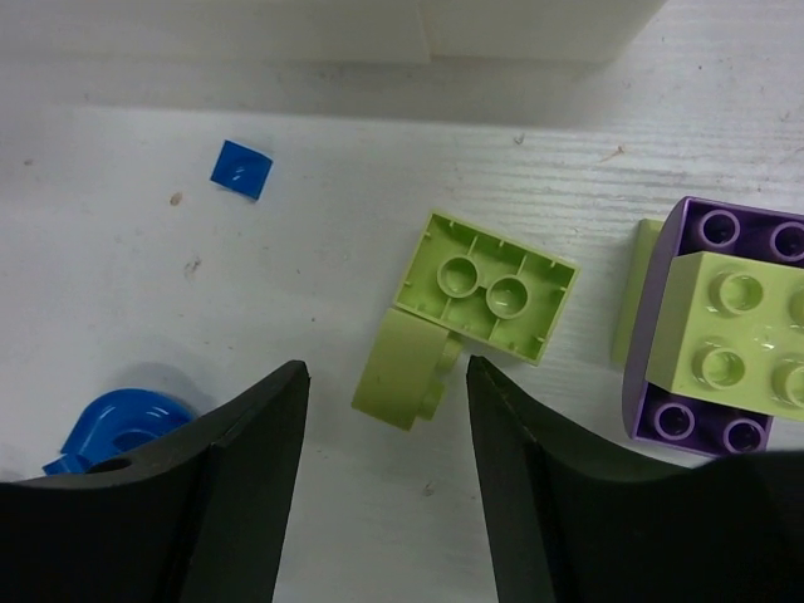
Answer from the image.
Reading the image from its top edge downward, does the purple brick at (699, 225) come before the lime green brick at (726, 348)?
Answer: yes
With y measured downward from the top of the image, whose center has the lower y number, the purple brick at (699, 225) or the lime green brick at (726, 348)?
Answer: the purple brick
